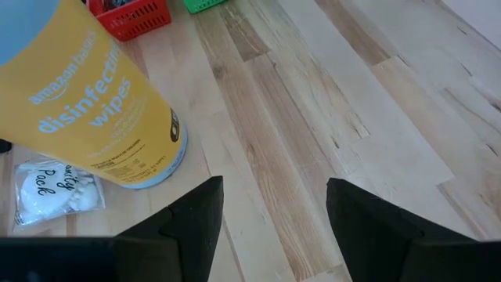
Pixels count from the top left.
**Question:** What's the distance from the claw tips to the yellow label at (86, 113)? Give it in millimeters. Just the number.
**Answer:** 143

